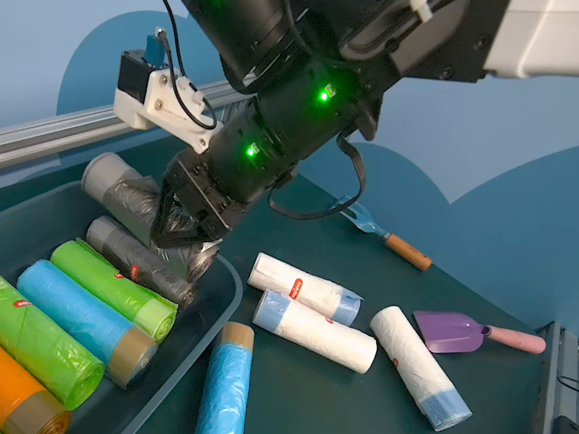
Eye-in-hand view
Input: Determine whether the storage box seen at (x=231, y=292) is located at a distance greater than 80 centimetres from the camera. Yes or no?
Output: No.
